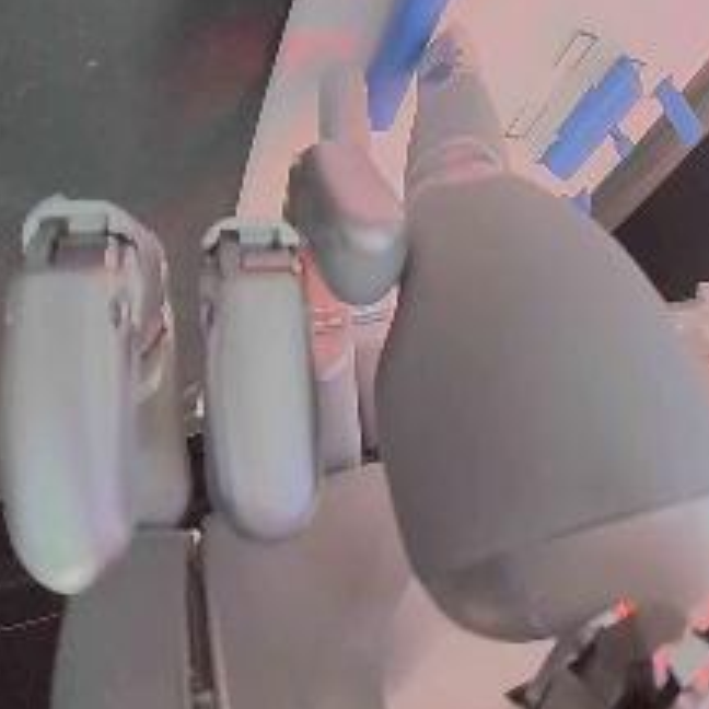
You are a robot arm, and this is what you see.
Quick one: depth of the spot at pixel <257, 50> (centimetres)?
About 11.3 cm.
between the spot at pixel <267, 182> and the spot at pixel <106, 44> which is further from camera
The spot at pixel <267, 182>.
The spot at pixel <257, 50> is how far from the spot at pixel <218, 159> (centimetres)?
About 3.9 cm.
